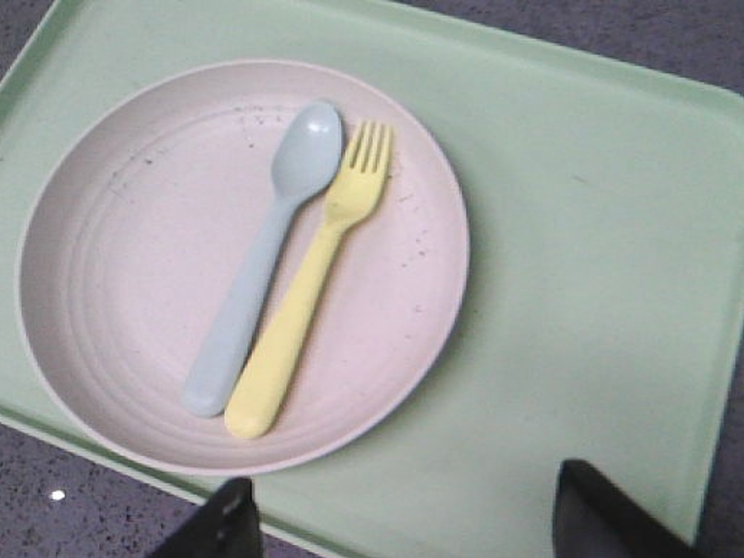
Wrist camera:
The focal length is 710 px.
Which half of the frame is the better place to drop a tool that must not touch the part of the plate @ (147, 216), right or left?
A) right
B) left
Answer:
A) right
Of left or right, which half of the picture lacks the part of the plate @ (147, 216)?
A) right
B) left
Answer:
A) right
